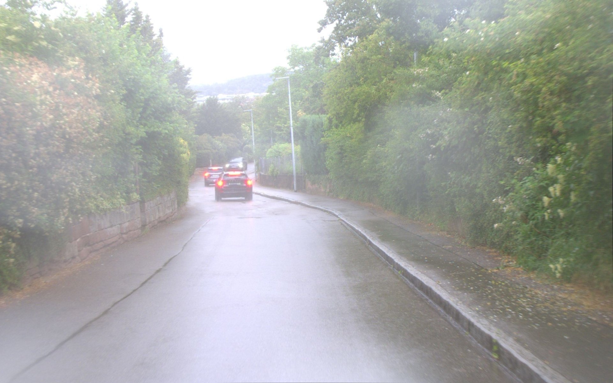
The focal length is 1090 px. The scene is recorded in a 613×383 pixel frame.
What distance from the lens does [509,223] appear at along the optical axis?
16714mm

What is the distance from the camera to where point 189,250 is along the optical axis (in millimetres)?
22617

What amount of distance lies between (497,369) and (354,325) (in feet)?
8.95

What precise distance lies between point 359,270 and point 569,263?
19.3 ft

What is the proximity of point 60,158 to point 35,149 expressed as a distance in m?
0.83

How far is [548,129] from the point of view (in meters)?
9.54

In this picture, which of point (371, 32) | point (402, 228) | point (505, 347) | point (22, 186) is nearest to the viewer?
point (505, 347)

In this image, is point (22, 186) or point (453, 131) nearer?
point (22, 186)

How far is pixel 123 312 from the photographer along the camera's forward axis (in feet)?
41.7

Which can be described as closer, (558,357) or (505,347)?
(558,357)

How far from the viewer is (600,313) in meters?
10.5

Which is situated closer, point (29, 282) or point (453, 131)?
point (29, 282)

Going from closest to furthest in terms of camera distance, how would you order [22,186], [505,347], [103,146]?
1. [505,347]
2. [22,186]
3. [103,146]

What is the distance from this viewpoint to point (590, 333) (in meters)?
9.54

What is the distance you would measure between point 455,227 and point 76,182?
1090cm

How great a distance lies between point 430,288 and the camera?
1369 centimetres

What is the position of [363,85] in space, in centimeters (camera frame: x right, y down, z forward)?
(189, -346, 3599)

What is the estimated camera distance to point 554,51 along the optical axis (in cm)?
996

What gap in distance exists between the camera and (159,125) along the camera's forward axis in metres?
26.8

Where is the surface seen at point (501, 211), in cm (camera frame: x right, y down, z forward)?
(305, 31, 1717)

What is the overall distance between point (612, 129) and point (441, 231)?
15.3m

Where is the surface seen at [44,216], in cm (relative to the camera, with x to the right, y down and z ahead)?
(-343, 32, 1434)

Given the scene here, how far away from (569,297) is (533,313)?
117cm
